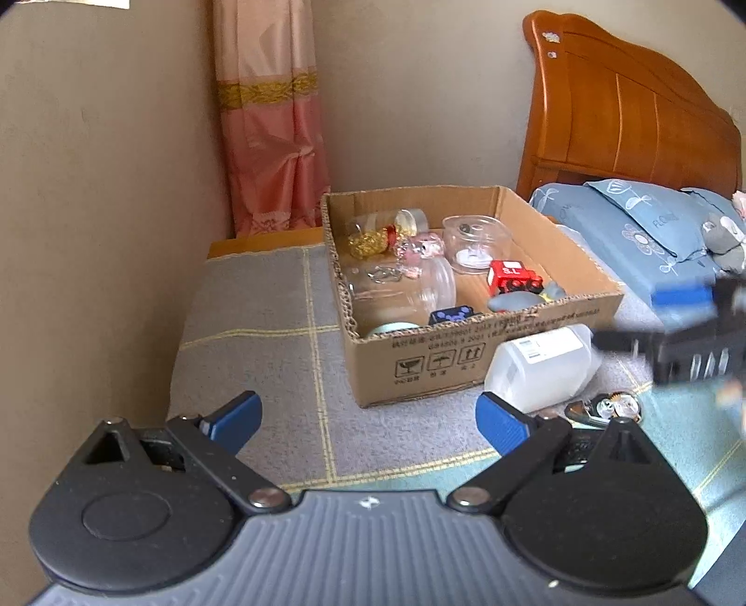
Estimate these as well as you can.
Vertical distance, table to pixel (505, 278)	43 millimetres
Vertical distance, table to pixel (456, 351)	52 millimetres
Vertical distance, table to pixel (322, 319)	0 millimetres
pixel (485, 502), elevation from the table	168 millimetres
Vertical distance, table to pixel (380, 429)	0 millimetres
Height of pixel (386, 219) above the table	27 millimetres
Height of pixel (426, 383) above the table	20 millimetres
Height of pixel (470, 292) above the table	17 millimetres
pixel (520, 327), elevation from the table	63 millimetres
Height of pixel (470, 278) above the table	16 millimetres
